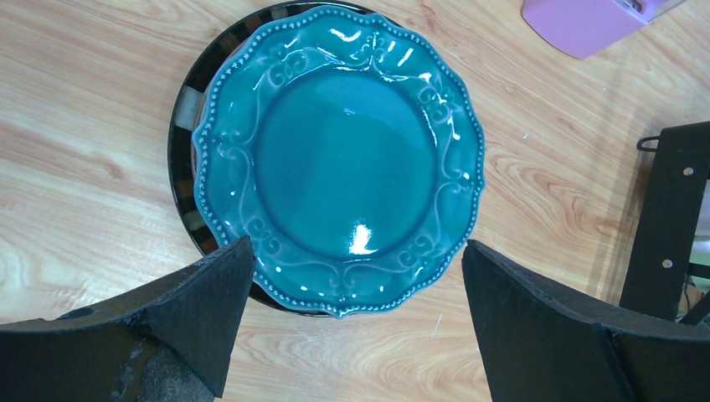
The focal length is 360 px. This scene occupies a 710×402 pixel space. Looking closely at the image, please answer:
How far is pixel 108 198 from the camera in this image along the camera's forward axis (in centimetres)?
23.0

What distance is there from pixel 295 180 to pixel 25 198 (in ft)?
0.528

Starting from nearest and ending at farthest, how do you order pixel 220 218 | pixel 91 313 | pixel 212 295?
pixel 91 313 < pixel 212 295 < pixel 220 218

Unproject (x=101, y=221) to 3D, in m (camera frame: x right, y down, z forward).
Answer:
(-0.166, 0.011, 0.229)

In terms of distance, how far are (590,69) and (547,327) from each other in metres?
0.399

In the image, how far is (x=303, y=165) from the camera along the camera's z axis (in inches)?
9.68

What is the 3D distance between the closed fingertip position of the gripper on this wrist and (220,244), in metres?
0.106

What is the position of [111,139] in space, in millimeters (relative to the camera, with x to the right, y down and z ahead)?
(-160, -42, 229)

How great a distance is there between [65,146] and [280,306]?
16.7 centimetres

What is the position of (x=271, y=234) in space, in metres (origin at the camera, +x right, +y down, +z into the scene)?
(-0.058, 0.019, 0.235)

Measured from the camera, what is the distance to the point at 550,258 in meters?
0.369

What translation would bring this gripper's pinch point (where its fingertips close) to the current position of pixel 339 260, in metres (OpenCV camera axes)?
(-0.014, 0.022, 0.105)

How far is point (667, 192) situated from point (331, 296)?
0.363 metres

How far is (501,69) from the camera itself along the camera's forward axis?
0.339m

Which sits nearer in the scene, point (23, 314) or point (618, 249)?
point (23, 314)

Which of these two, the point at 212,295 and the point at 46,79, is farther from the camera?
the point at 46,79

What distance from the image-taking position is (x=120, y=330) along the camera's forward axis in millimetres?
66

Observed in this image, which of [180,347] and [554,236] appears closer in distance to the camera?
[180,347]

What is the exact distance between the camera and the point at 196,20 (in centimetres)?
24.4

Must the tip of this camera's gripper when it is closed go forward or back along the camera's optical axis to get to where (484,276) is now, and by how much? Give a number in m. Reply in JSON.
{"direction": "back", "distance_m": 0.026}

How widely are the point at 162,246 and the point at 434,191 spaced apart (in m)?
0.198

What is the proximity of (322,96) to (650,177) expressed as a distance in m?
0.369

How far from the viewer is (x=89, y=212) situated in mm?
226

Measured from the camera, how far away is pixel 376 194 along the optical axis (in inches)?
10.42

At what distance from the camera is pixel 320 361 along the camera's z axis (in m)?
0.285

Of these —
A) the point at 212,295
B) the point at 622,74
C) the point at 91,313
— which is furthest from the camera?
the point at 622,74

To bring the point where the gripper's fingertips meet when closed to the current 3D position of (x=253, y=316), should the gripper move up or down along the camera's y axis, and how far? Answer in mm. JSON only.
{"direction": "down", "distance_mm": 65}
